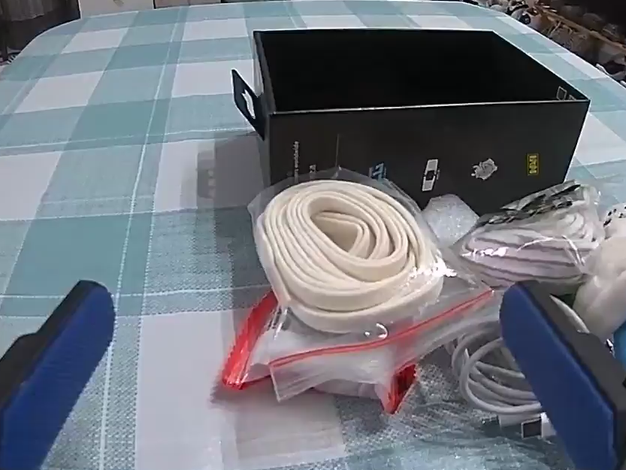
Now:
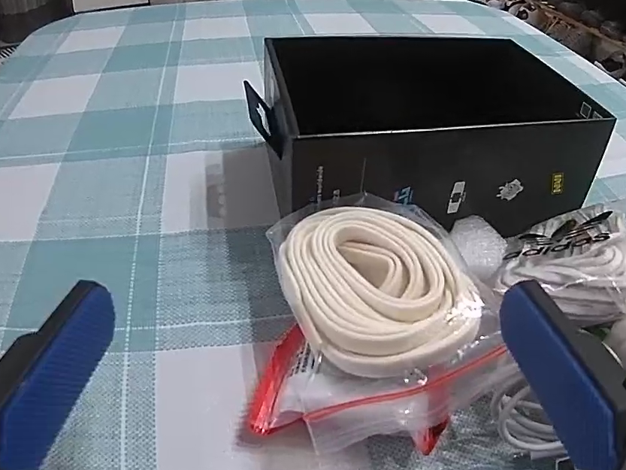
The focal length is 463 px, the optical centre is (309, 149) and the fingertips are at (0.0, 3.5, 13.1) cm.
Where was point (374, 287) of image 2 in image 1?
[343, 250]
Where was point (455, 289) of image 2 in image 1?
[418, 251]
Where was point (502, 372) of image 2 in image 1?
[460, 327]
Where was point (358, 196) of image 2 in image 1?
[332, 170]
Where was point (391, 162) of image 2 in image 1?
[364, 139]
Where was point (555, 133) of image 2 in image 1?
[529, 114]
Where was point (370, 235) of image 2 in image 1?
[342, 205]
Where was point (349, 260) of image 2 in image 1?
[322, 228]
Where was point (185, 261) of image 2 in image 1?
[174, 235]
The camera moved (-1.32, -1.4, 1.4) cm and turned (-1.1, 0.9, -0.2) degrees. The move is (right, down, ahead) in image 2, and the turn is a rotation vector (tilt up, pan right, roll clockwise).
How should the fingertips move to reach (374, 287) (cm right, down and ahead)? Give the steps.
In image 1: (343, 250)
Lens distortion: small
With the camera's turn undone = (343, 250) rotated by (1.1, -0.9, 0.2) degrees = (335, 241)
Shift in y = 241 - 287 = -46 px
Pixels from centre = 241 - 149 = 92 px
Depth = (focal length * move down - pixels from centre * move ahead) / shift = (463 * (-1.4) - 92 * 1.4) / (-46) = (-648.2 - 128.8) / (-46) = -777 / (-46) = 16.9 cm
Right of the camera ~ 2.5 cm
Down from the camera ~ 5.2 cm
Offset = (right, down, depth) - fingertips = (2.5, 5.2, 16.9) - (0.0, 3.5, 13.1) = (2.5, 1.7, 3.8) cm
Between the fingers? no
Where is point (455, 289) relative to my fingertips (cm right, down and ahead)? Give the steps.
In image 1: (418, 251)
Lens distortion: too large to triangulate
Estimated depth ~ 14.9 cm
Right of the camera ~ 5.0 cm
Down from the camera ~ 4.8 cm
Offset = (right, down, depth) - fingertips = (5.0, 4.8, 14.9) - (0.0, 3.5, 13.1) = (5.0, 1.3, 1.8) cm
Between the fingers? no
